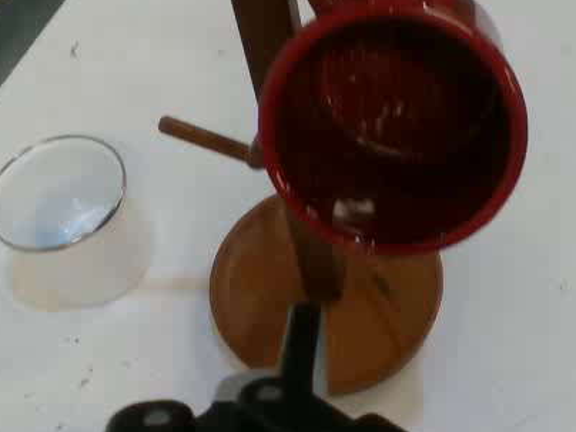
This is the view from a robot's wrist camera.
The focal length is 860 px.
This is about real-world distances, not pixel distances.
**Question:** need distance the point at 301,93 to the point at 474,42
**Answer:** 83 millimeters

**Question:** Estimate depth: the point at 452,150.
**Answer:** 372 millimeters

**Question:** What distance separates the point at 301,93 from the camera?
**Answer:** 357 millimeters

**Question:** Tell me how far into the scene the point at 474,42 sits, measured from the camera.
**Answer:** 301 millimeters

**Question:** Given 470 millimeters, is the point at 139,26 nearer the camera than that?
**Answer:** No

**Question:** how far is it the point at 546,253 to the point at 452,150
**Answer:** 203 millimeters

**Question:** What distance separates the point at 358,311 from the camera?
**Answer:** 536 millimeters

